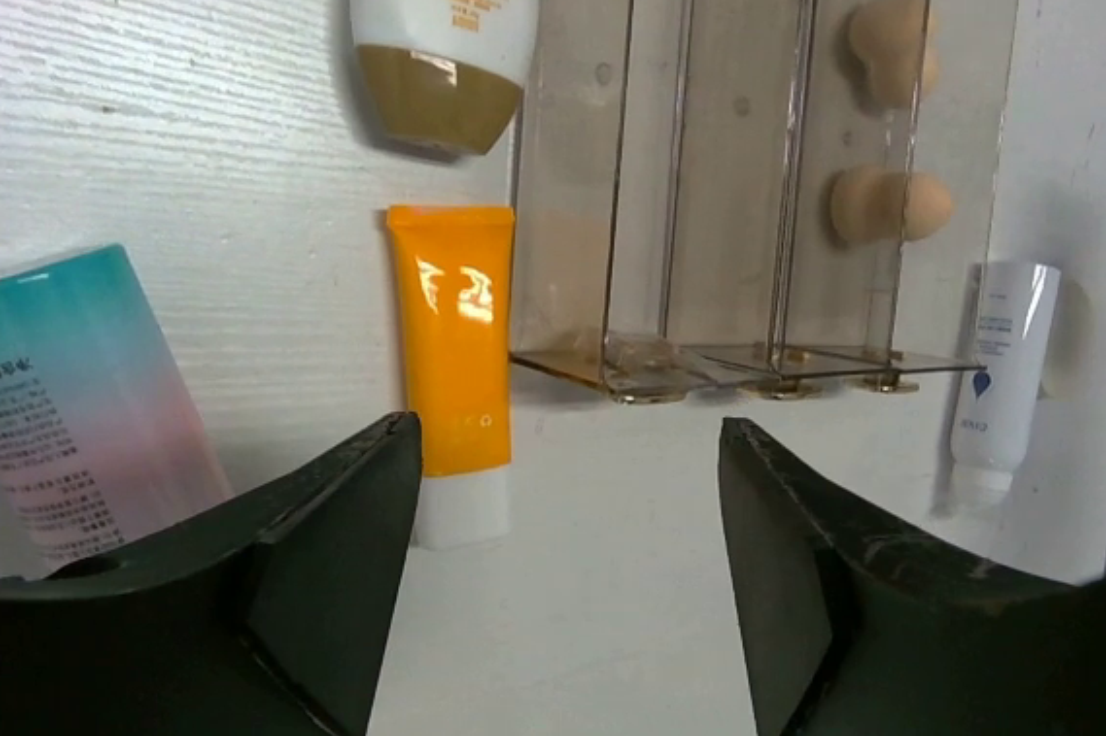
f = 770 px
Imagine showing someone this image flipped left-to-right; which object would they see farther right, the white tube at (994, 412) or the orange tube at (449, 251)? The orange tube
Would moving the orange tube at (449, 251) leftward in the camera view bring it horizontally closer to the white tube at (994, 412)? No
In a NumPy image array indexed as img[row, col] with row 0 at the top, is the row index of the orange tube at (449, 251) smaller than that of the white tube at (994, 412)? Yes
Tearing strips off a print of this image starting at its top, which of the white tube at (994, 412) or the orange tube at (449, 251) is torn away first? The orange tube
